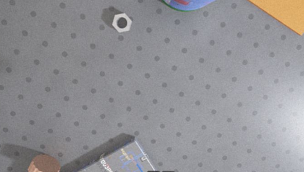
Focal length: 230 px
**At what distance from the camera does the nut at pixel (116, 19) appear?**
222 mm

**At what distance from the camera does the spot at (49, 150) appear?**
261 mm

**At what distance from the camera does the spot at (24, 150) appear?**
261 mm

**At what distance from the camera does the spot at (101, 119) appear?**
253 mm

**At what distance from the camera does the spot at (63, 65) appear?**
240 mm

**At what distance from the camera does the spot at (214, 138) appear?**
259 mm

